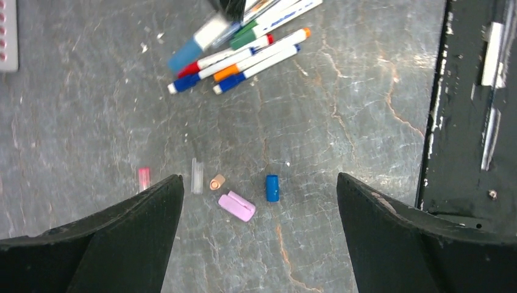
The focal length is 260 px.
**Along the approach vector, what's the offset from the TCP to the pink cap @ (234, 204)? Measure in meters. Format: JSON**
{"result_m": 0.069}

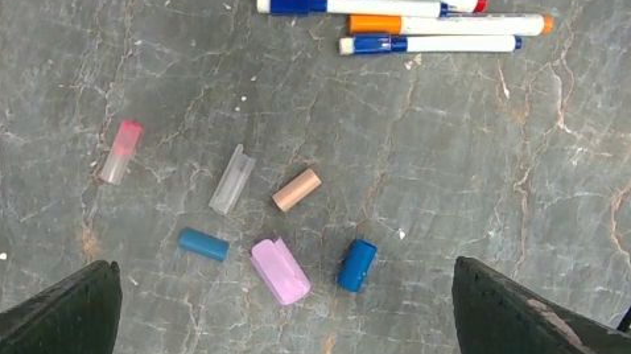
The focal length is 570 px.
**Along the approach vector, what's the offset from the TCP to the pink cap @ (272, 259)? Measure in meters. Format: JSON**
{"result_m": 0.113}

